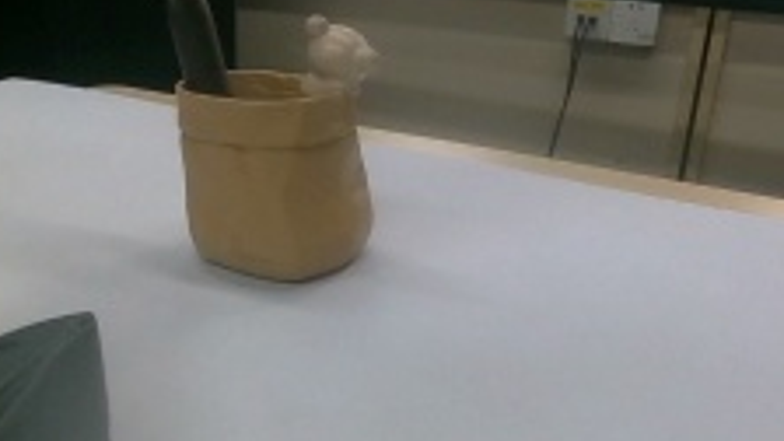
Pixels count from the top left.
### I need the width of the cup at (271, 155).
Around 7.5 cm.

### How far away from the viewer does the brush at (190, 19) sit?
Around 30.9 cm.

